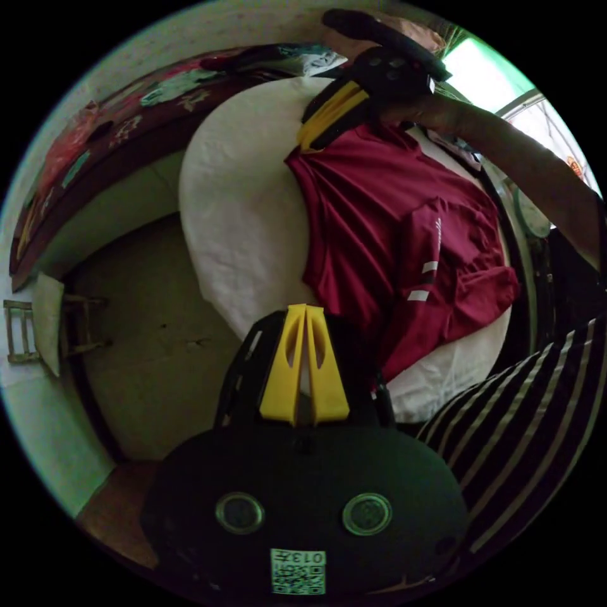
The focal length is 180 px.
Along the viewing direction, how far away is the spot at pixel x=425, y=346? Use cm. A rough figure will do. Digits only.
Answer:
22
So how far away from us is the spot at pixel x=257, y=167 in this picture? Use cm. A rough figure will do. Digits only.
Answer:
20
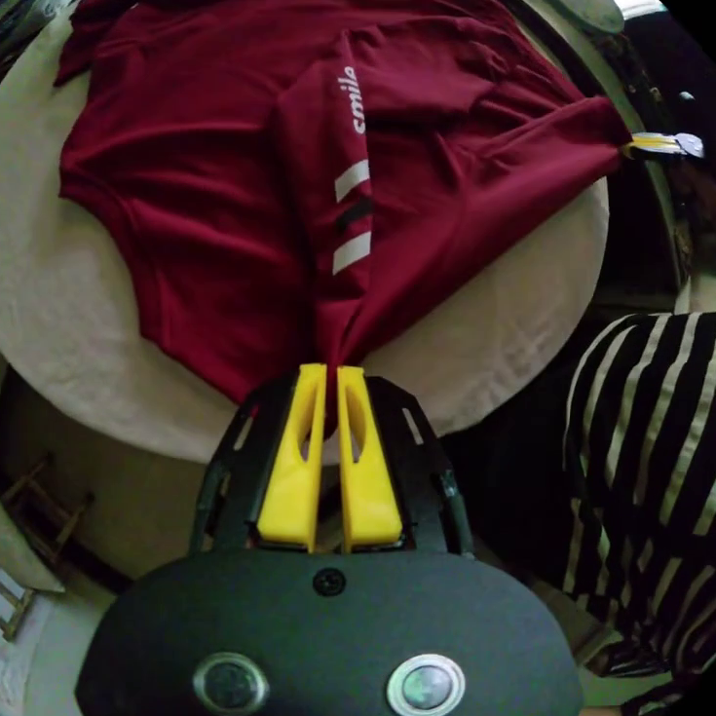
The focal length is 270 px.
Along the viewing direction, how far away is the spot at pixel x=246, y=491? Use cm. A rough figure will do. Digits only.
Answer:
7
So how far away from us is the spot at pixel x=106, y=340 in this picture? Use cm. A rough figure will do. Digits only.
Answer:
15
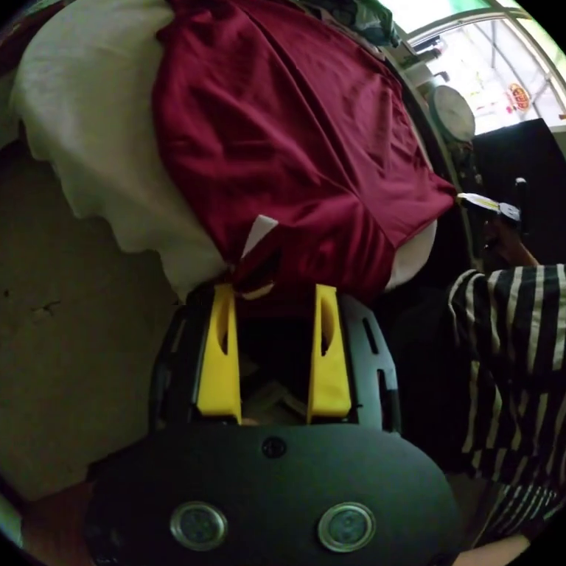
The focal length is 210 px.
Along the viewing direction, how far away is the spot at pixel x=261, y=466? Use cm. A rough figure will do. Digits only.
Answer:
4
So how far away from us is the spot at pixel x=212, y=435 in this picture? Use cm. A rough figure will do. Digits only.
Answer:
5
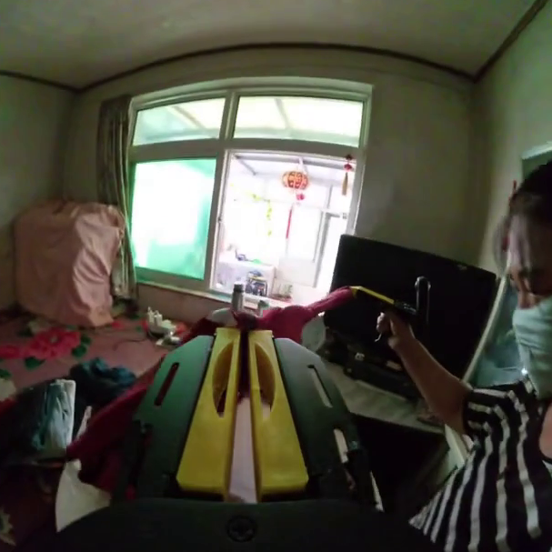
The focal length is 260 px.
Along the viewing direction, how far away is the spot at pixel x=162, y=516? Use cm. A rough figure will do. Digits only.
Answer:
4
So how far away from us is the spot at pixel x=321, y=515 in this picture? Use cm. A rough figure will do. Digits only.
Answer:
4
